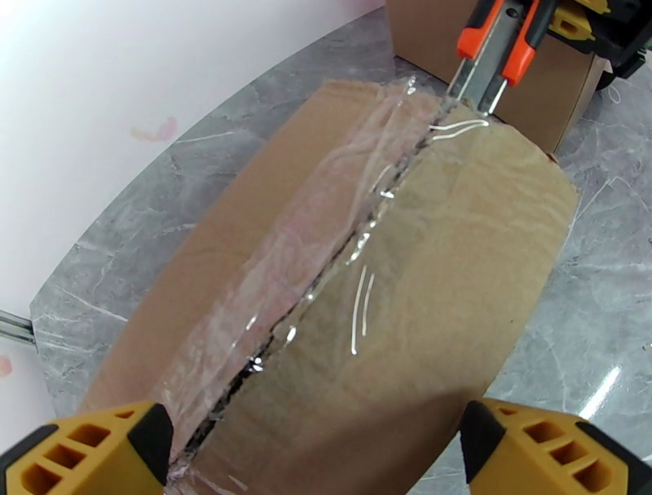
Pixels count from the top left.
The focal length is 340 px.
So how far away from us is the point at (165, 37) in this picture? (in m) 0.293m from the camera.
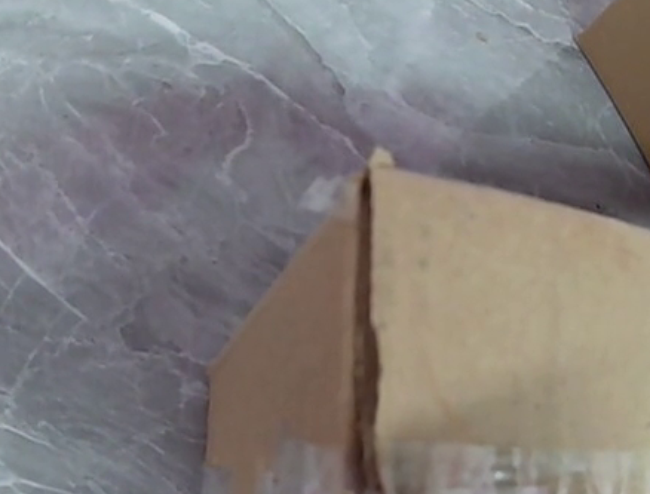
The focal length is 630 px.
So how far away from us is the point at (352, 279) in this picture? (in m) 0.093m from the camera.
